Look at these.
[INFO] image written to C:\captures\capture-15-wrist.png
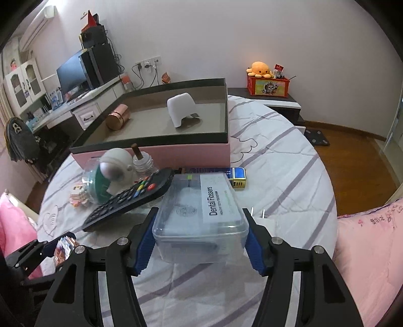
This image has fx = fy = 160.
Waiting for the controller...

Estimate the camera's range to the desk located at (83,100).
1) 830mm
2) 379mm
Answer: 1
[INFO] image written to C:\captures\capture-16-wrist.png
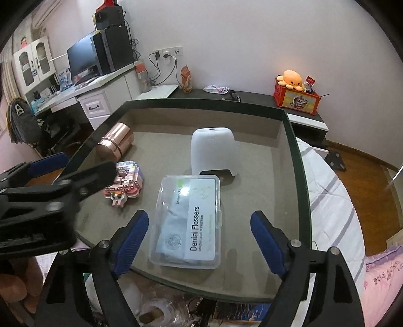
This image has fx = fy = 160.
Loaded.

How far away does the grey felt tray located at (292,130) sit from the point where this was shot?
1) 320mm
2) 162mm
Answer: 2
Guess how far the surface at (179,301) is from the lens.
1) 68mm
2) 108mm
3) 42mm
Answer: 2
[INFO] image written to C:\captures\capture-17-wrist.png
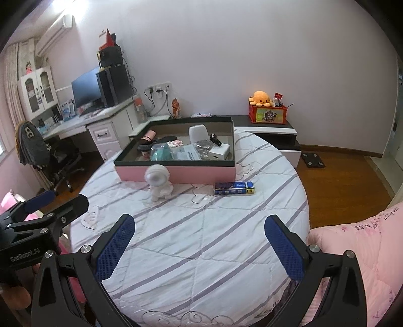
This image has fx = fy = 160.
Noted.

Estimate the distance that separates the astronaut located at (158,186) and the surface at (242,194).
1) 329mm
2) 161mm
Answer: 2
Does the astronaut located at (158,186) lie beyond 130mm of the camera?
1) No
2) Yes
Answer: 2
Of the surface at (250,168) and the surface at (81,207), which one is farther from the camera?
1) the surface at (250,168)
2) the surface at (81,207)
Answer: 1
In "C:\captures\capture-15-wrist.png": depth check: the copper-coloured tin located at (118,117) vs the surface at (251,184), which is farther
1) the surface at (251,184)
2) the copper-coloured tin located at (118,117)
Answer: 2
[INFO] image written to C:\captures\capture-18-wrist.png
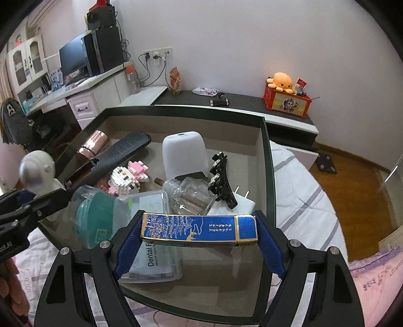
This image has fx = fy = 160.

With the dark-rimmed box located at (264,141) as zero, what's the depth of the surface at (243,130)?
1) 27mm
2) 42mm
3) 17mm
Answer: 2
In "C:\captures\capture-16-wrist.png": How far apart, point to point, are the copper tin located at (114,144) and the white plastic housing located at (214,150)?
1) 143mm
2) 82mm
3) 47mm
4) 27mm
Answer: 1
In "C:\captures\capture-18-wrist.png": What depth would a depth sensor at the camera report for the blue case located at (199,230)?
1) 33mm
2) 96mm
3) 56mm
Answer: 2
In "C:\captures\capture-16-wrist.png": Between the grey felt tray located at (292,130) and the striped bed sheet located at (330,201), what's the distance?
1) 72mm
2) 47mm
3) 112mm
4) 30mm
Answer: 3
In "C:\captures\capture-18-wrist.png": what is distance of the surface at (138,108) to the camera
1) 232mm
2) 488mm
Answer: 1
